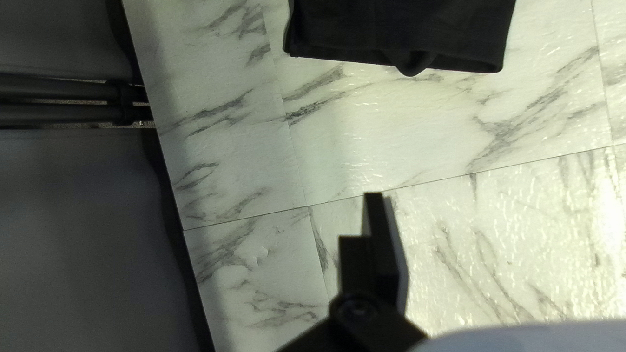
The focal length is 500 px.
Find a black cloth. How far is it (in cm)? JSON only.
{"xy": [409, 11], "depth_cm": 46.9}
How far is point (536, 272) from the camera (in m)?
0.51
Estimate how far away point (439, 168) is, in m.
0.52
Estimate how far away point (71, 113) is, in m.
0.48
